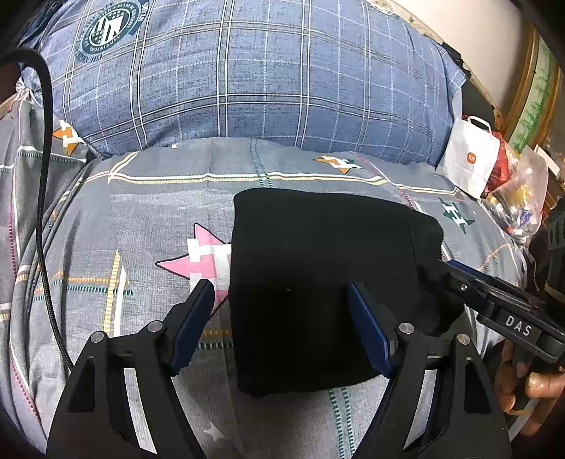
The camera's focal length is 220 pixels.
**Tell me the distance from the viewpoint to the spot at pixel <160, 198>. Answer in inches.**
approx. 8.7 in

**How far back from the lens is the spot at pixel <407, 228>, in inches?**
approx. 7.0 in

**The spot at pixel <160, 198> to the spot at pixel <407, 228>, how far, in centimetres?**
approx. 26.1 cm

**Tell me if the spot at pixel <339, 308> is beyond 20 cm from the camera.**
no

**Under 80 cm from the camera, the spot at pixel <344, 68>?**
yes

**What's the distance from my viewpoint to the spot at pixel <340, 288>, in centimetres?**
approx. 14.0 cm

